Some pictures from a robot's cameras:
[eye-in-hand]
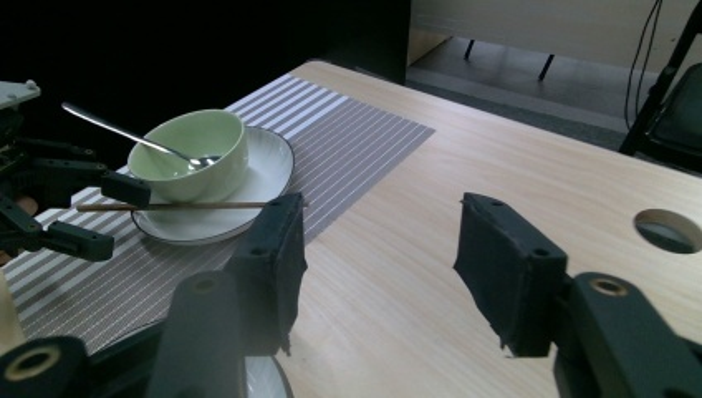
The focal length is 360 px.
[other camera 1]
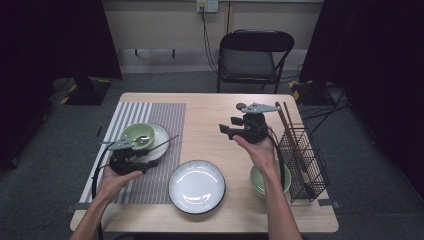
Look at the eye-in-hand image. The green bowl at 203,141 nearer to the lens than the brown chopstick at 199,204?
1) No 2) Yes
1
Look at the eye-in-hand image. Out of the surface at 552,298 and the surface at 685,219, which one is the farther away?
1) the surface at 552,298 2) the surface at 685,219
2
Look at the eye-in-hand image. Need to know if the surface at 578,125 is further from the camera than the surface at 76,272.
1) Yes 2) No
1
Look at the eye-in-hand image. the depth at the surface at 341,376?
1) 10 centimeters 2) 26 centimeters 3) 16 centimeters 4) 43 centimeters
2
